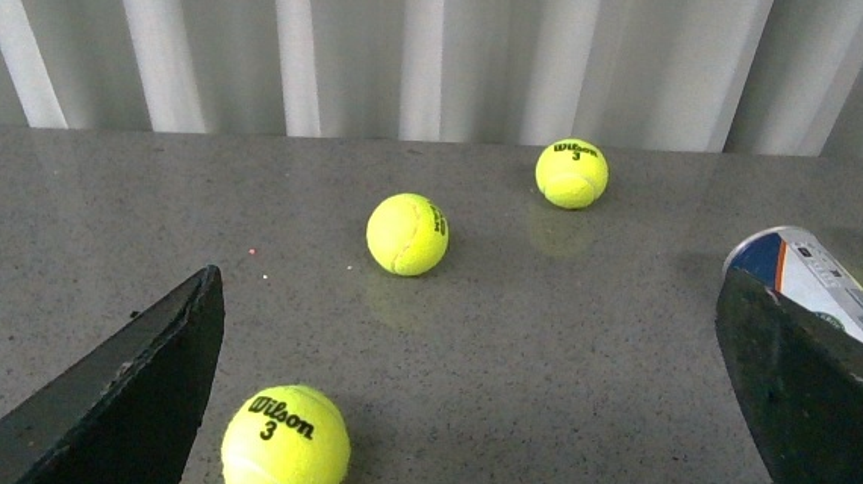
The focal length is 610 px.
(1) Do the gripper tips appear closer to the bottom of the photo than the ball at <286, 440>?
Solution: no
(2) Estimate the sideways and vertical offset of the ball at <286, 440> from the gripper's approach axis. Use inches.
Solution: 2.8 in to the left, 8.1 in down
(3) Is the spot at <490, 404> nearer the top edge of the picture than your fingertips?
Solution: no
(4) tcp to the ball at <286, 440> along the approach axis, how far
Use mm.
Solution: approx. 119 mm
